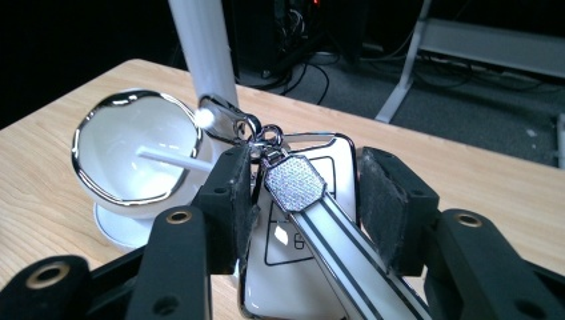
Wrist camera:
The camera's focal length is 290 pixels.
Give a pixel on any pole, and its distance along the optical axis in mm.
(204, 46), 122 millimetres
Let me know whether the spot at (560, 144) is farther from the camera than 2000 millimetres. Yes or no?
No.
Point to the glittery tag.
(295, 183)
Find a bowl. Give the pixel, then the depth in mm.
(127, 154), 326 millimetres
